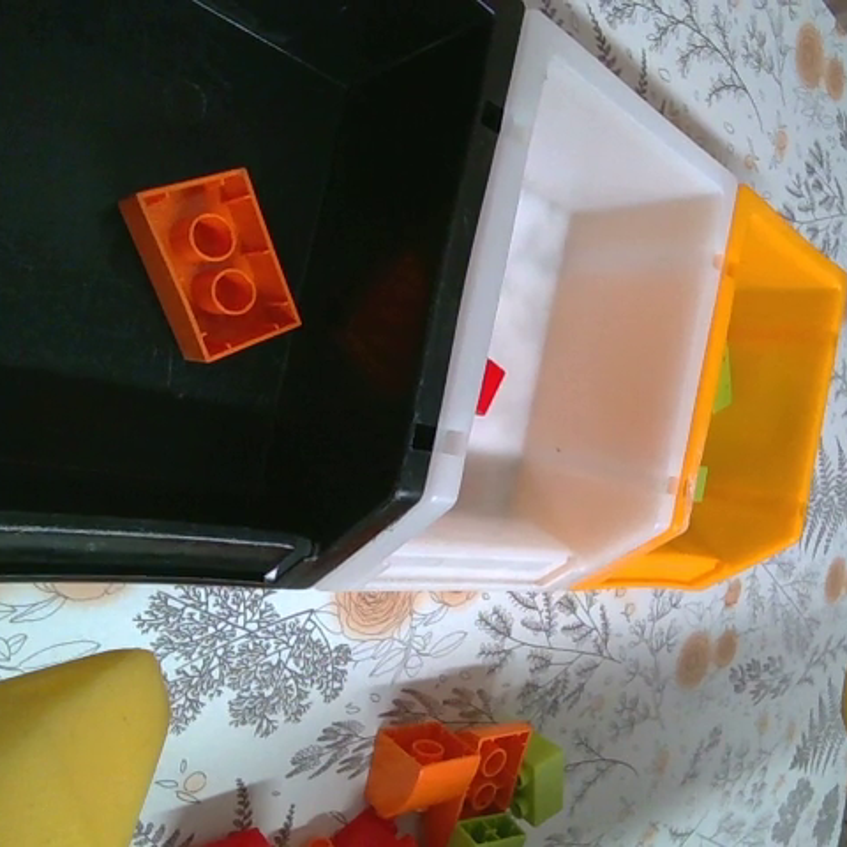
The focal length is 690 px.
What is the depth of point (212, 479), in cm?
22.3
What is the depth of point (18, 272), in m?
0.182
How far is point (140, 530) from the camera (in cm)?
16.9
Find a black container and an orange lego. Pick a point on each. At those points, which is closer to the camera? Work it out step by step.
Black container: at (97, 530), depth ≈ 16.3 cm
Orange lego: at (212, 263), depth ≈ 19.6 cm
Comparison: 16.3 < 19.6
Answer: black container
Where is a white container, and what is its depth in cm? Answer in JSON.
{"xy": [600, 265], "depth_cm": 29.9}
